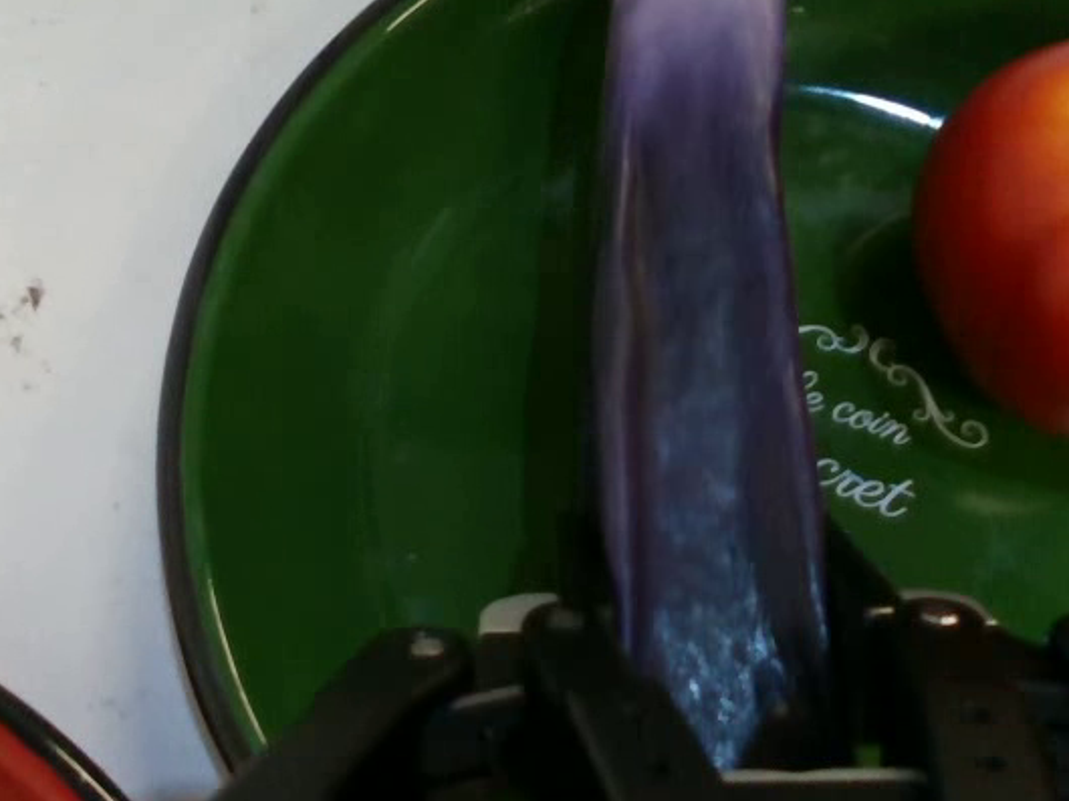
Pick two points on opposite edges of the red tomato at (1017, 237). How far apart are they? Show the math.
Actual span ≈ 6.0 cm
Opposite edges: (1017, 61), (1017, 412)
Apparent span = 412 - 61 = 351 px
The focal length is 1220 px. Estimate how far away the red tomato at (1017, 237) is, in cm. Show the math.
Depth = focal length * actual span / apparent span = 1220 * 6.0 / 351 = 20.9 cm
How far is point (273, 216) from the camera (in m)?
0.22
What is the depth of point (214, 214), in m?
0.22
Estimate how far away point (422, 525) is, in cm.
22.9
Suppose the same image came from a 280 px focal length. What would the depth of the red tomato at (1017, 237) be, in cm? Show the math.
Depth = focal length * actual span / apparent span = 280 * 6.0 / 351 = 4.8 cm
